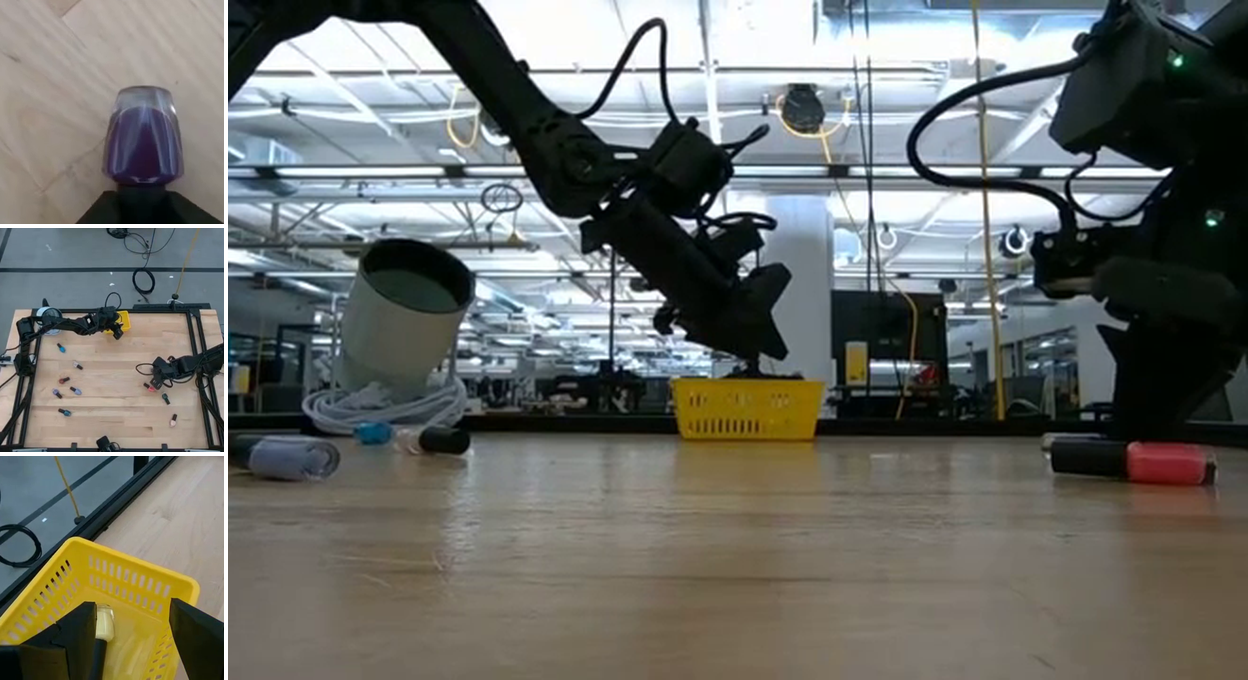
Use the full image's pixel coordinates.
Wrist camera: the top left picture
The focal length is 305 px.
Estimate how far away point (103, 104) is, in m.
0.10
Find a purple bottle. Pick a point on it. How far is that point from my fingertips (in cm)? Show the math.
Where the fingertips would meet: at (137, 202), depth ≈ 10.9 cm
Purple bottle: at (141, 141), depth ≈ 8.8 cm
Forward = object depth - fingertip depth = 8.8 - 10.9 = -2.1 cm
Right of the fingertips ≈ -0.1 cm
Down from the fingertips ≈ -2.1 cm
Distance = √(forward² + right² + down²) = √((-2.1)² + (-0.1)² + (-2.1)²) = 3.0 cm
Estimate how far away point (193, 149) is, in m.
0.09
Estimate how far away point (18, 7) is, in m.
0.10
